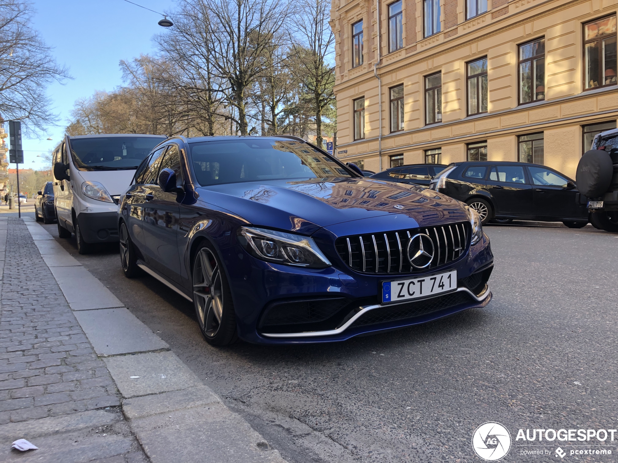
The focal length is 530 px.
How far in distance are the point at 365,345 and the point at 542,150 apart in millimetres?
16509

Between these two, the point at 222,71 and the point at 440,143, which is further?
the point at 222,71

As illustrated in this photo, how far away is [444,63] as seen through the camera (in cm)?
2180

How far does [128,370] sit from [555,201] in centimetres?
1093

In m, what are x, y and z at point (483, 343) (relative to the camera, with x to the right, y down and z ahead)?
(1.12, 0.72, 3.41)

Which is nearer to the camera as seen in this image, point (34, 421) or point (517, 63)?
point (34, 421)

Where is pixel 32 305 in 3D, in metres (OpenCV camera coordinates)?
(-2.45, 0.66, 4.70)

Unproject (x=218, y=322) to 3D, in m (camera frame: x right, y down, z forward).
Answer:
(-0.60, 0.60, 3.51)

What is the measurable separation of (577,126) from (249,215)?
1608 centimetres

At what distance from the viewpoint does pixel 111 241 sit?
839 centimetres

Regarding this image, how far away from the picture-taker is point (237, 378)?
3.05 m

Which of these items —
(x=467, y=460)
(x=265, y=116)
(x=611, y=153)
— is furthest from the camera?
(x=265, y=116)

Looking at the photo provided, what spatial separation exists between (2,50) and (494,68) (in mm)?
20562

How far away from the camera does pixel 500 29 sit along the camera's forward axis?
19.0m

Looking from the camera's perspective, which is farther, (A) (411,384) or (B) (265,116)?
(B) (265,116)

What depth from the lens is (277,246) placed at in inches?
122

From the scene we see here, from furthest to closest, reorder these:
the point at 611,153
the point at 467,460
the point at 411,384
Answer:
the point at 611,153 → the point at 411,384 → the point at 467,460

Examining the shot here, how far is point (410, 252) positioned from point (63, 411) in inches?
80.6

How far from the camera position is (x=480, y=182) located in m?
12.8

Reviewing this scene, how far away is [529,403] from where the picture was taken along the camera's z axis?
2.53 meters

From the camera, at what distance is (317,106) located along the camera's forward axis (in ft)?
111

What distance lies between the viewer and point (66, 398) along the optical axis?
2676 millimetres

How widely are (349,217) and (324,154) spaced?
2254 millimetres
